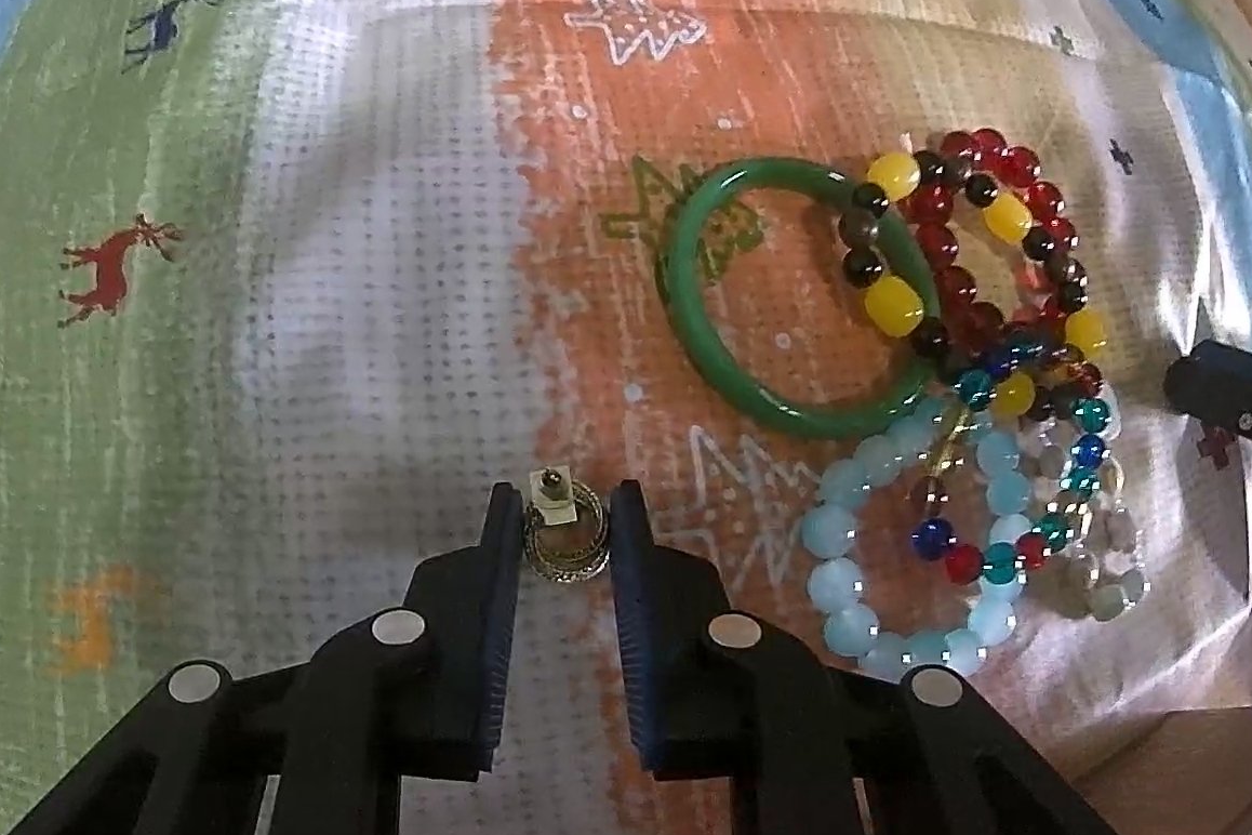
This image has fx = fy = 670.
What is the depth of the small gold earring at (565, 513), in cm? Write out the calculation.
Physical span ≈ 2.3 cm
Endpoints: (564, 466), (567, 583)
Apparent span = √((567 − 564)² + (583 − 466)²) = 117 px
Depth = focal length × physical span ÷ apparent span = 670 × 2.3 ÷ 117 = 13.2 cm
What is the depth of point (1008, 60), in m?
0.19
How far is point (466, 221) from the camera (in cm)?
14.8
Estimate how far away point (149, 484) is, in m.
0.12
